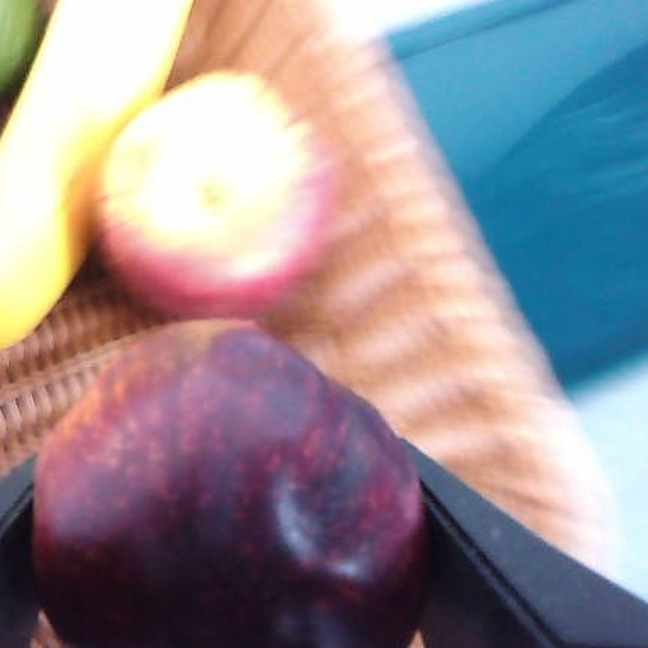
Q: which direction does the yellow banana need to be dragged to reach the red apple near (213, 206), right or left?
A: right
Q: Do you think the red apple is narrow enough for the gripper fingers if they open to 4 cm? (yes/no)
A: no
